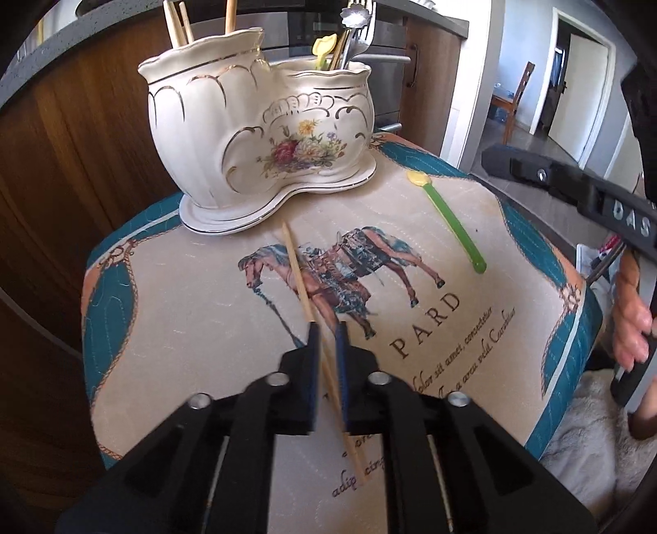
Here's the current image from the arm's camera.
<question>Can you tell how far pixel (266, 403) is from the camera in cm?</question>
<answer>about 6.6 centimeters</answer>
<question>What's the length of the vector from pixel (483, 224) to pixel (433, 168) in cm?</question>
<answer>about 9.7 centimeters</answer>
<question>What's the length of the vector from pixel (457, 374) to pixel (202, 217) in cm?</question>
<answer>about 21.1 centimeters</answer>
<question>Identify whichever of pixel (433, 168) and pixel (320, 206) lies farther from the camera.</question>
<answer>pixel (433, 168)</answer>
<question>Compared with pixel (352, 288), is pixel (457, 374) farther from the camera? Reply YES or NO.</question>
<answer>NO</answer>
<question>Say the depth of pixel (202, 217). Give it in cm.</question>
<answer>about 17.9 centimeters</answer>
